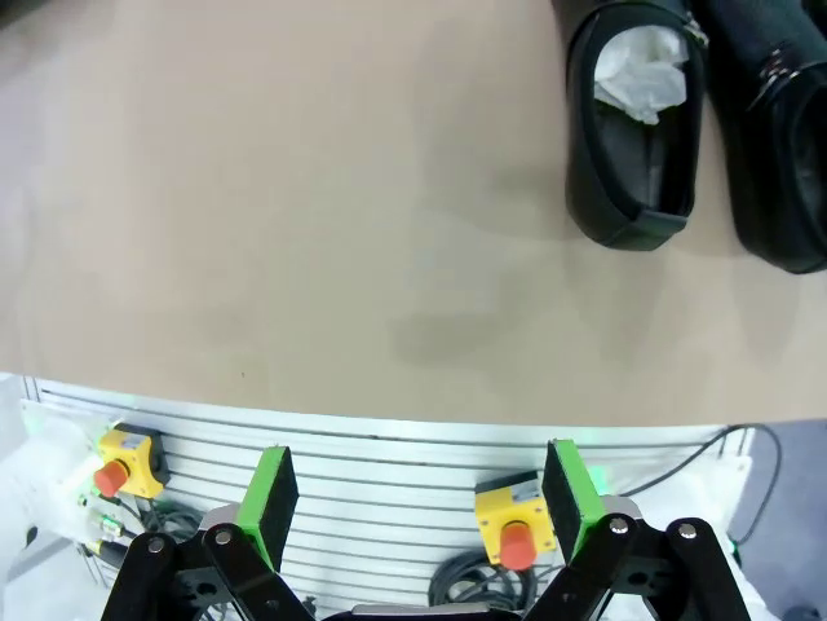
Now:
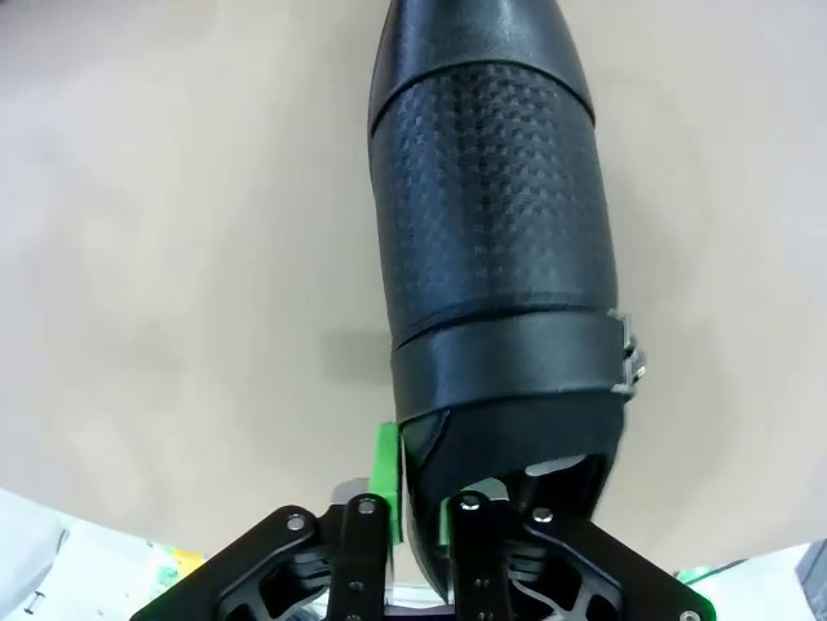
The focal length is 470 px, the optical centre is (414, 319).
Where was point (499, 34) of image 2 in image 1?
out of view
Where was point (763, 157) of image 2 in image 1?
[425, 16]
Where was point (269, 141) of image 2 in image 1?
[134, 77]
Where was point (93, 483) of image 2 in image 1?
[32, 333]
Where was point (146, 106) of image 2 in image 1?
[83, 69]
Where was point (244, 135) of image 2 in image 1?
[124, 76]
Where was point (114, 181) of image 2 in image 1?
[64, 112]
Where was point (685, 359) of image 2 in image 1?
[383, 172]
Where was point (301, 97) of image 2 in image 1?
[149, 51]
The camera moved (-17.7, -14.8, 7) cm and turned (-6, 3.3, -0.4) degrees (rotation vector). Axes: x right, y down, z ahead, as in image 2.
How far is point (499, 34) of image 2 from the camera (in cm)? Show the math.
Match in image 1: out of view, so can't triangulate
Estimated depth ≈ 11.8 cm
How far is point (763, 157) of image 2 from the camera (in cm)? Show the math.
Match in image 1: (425, 16)
Lens distortion: too large to triangulate
Estimated depth ≈ 17.5 cm
